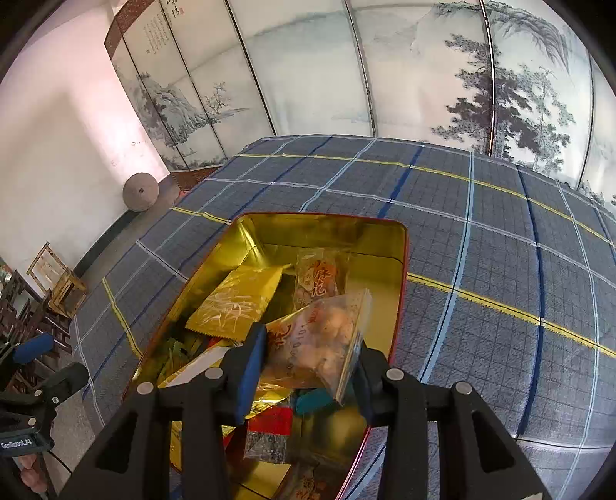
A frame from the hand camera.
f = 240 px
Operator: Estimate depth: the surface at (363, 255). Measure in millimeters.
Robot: Estimated at 226 mm.
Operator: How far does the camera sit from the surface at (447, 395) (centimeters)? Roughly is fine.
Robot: Estimated at 6 cm.
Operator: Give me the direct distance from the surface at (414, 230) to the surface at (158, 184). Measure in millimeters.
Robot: Looks like 3120 mm.
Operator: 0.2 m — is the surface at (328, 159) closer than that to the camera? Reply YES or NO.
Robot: NO
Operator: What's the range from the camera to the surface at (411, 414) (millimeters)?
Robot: Approximately 54 mm.
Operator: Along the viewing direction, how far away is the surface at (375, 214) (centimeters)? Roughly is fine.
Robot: Maybe 27 cm.
